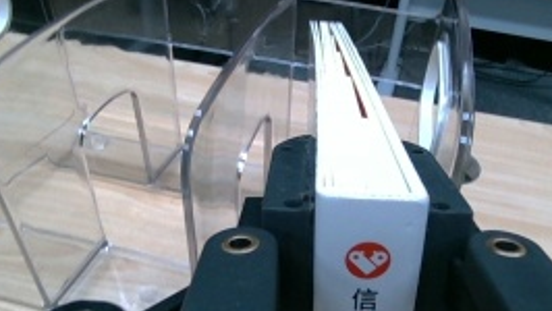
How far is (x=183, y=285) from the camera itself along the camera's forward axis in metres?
0.24

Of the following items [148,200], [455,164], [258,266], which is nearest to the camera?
[258,266]

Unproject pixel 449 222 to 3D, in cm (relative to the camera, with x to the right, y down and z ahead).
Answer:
(2.9, 1.1, 7.4)

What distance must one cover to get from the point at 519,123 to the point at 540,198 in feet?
0.32

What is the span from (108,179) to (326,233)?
0.27 metres

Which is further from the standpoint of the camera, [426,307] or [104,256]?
[104,256]

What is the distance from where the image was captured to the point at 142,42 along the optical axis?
0.26 meters

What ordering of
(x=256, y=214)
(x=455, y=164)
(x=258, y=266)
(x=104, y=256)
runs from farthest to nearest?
(x=104, y=256) → (x=455, y=164) → (x=256, y=214) → (x=258, y=266)

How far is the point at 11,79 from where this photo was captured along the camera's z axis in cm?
17.4

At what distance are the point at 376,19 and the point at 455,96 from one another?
0.363 ft

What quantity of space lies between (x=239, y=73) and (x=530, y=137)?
290 millimetres

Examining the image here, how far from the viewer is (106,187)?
0.30 m

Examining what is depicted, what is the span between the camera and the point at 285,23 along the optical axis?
242 mm

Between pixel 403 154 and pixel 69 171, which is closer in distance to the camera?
pixel 403 154

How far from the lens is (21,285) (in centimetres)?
24.2

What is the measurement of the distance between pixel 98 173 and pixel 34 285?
0.09 metres

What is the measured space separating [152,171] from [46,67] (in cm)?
11.9

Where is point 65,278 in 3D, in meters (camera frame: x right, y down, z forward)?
(-0.102, 0.060, 0.227)

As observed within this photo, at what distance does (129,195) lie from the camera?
299 mm

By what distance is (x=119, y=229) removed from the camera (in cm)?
27.5

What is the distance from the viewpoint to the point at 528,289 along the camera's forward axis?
60 millimetres

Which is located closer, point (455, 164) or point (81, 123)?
point (455, 164)

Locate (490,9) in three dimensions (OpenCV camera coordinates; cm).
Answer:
(76.1, -51.8, 154.2)
